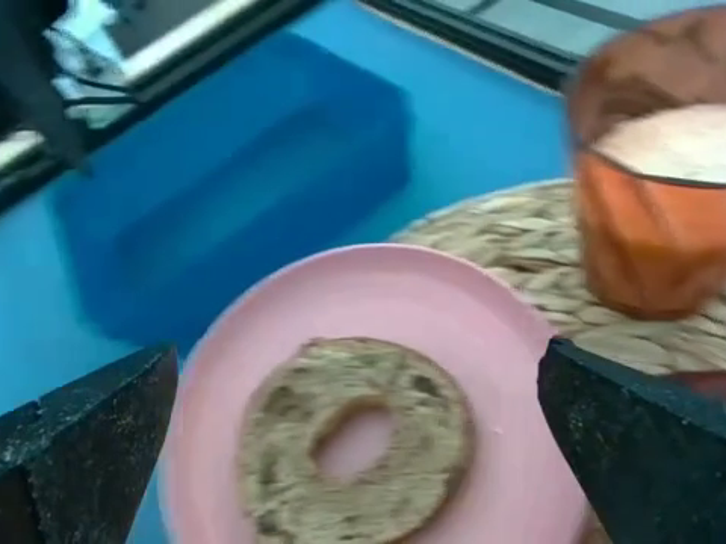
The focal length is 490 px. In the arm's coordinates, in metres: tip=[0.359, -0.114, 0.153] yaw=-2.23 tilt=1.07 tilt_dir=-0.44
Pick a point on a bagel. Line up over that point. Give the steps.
Bagel: pixel (345, 375)
Where the gripper would land: (444, 497)
Offset right in the image ≈ -0.037 m
Offset up in the image ≈ 0.060 m
Image right, in the arm's axes = (cos(yaw), sin(yaw)) = (cos(-2.23), sin(-2.23)) = (-0.612, -0.790)
Image up, in the arm's axes = (-sin(yaw), cos(yaw)) = (0.790, -0.612)
Move = offset right * image right + offset up * image up = -0.037 * (-0.612, -0.790) + 0.060 * (0.790, -0.612) = (0.070, -0.007) m
New position = tip + move = (0.359, -0.114) + (0.070, -0.007) = (0.429, -0.121) m
Distance to move = sqrt(0.070^2 + (-0.007)^2) = 0.070 m
Lined up before moving (within 0.02 m)? 0.070 >= 0.02, so no
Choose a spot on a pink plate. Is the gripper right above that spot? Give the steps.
Pink plate: pixel (397, 293)
Where the gripper would land: (444, 497)
Offset right in the image ≈ -0.009 m
Offset up in the image ≈ 0.112 m
Image right, in the arm's axes = (cos(yaw), sin(yaw)) = (cos(-2.23), sin(-2.23)) = (-0.612, -0.790)
Image up, in the arm's axes = (-sin(yaw), cos(yaw)) = (0.790, -0.612)
Move = offset right * image right + offset up * image up = -0.009 * (-0.612, -0.790) + 0.112 * (0.790, -0.612) = (0.094, -0.061) m
New position = tip + move = (0.359, -0.114) + (0.094, -0.061) = (0.453, -0.175) m
Distance to move = sqrt(0.094^2 + (-0.061)^2) = 0.112 m
Lined up (within 0.02 m)? 0.112 >= 0.02, so no
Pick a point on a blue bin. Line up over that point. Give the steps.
Blue bin: pixel (229, 188)
Where the gripper would land: (444, 497)
Offset right in the image ≈ -0.145 m
Offset up in the image ≈ 0.277 m
Image right, in the arm's axes = (cos(yaw), sin(yaw)) = (cos(-2.23), sin(-2.23)) = (-0.612, -0.790)
Image up, in the arm's axes = (-sin(yaw), cos(yaw)) = (0.790, -0.612)
Move = offset right * image right + offset up * image up = -0.145 * (-0.612, -0.790) + 0.277 * (0.790, -0.612) = (0.308, -0.055) m
New position = tip + move = (0.359, -0.114) + (0.308, -0.055) = (0.667, -0.169) m
Distance to move = sqrt(0.308^2 + (-0.055)^2) = 0.313 m
Lined up before moving (within 0.02 m)? 0.313 >= 0.02, so no
